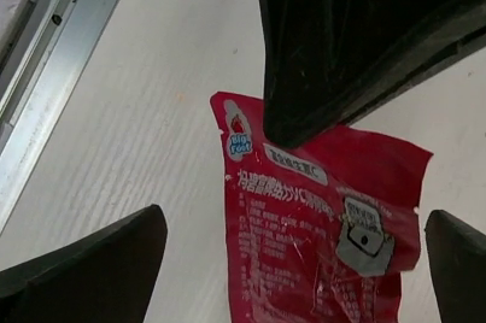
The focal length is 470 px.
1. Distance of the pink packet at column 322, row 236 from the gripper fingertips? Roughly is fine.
Roughly 1 centimetre
